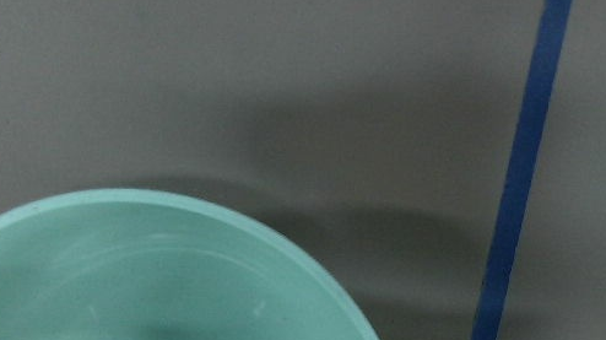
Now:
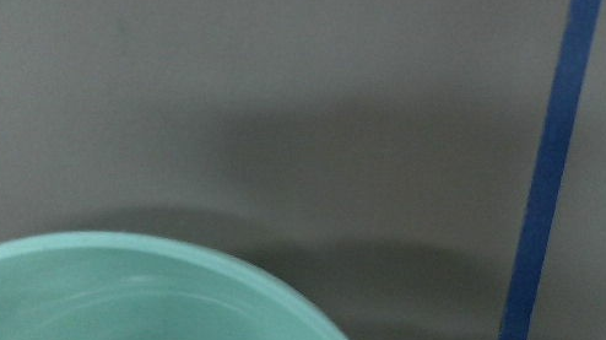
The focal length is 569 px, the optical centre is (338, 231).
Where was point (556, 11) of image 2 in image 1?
out of view
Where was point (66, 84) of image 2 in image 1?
[91, 64]
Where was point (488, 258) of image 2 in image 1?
[471, 223]
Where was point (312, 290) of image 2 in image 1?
[311, 251]
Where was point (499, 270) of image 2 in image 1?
[481, 235]
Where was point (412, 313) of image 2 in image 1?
[402, 273]
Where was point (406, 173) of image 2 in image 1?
[396, 146]
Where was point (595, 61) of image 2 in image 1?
[570, 44]
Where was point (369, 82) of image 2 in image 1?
[363, 63]
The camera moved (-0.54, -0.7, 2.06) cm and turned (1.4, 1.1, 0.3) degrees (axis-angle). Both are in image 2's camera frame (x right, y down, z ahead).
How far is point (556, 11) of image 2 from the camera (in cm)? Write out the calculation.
Same point in image 1: out of view, so can't triangulate
Estimated depth: about 18.0 cm
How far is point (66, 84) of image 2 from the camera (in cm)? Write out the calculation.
Same point in image 1: (91, 64)
Lens distortion: small
Without the rotation = (91, 64) rotated by (-1.4, -1.1, -0.3) degrees = (79, 79)
Shift in x = 79 - 66 = 13 px
Pixels from centre = 79 - 338 = -259 px
Depth = (focal length * move right - pixels from centre * move ahead) / shift = (569 * (-0.54) - (-259) * 2.06) / 13 = (-307.26 - (-533.54)) / 13 = 226.28 / 13 = 17.4 cm
